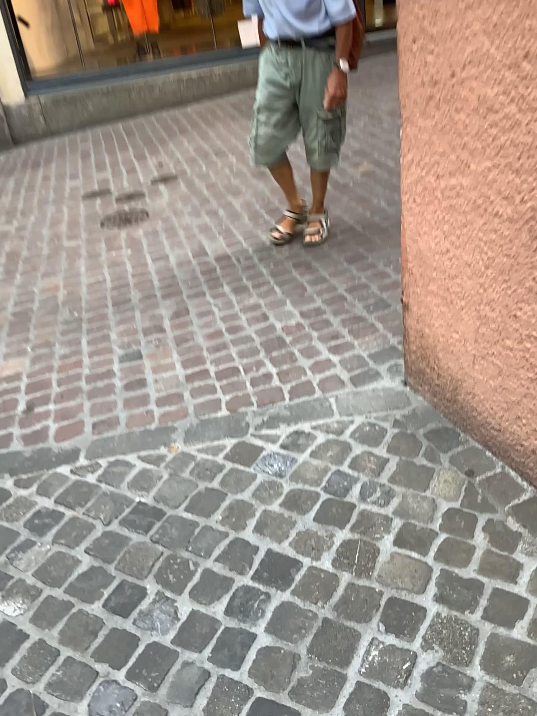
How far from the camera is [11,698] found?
1.51m

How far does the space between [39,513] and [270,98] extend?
6.55 ft

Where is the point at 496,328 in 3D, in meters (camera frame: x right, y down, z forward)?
(0.56, -0.07, 1.67)

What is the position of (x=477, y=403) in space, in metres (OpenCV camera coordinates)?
(0.56, 0.12, 1.86)

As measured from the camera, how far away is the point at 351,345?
2482mm

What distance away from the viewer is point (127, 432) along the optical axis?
2264mm

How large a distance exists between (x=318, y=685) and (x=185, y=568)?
46 centimetres

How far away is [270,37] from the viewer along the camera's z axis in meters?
2.87

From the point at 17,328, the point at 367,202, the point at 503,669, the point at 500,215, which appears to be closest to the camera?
the point at 503,669

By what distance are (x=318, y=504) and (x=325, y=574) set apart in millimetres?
232

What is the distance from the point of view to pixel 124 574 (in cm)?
174

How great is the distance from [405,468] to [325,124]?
173 cm

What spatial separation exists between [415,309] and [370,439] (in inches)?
15.7

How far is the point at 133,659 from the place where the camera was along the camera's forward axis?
1.53 meters

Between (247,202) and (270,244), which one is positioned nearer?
(270,244)

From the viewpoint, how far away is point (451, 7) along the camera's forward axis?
147 cm

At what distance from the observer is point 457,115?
1.56 m

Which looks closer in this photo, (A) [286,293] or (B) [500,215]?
(B) [500,215]

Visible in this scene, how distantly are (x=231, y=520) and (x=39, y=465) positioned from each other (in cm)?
72

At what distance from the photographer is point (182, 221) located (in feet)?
13.7

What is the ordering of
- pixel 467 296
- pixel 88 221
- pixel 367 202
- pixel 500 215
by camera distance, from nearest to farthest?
1. pixel 500 215
2. pixel 467 296
3. pixel 367 202
4. pixel 88 221

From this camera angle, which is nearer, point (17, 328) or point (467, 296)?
point (467, 296)

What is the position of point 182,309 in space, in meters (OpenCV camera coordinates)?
(-0.38, -0.21, 3.03)
